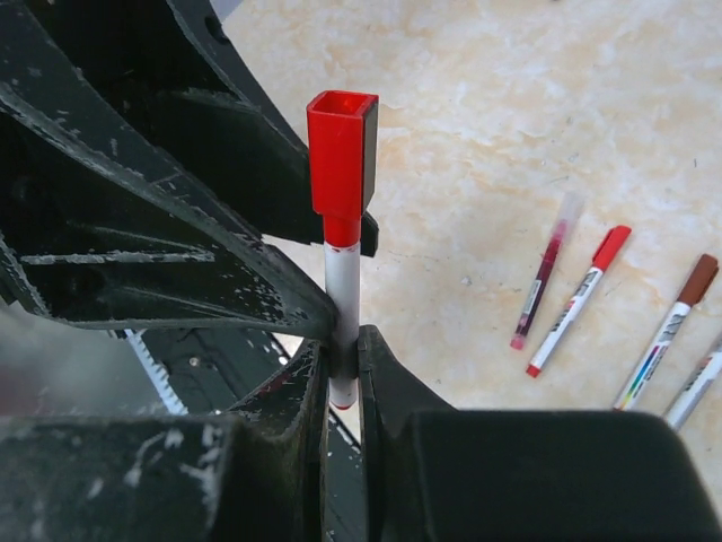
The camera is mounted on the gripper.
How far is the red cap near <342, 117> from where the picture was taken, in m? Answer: 0.08
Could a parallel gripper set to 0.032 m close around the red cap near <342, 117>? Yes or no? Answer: Yes
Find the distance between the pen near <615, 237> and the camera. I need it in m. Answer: 0.35
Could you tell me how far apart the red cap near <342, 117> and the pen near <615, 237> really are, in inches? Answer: 13
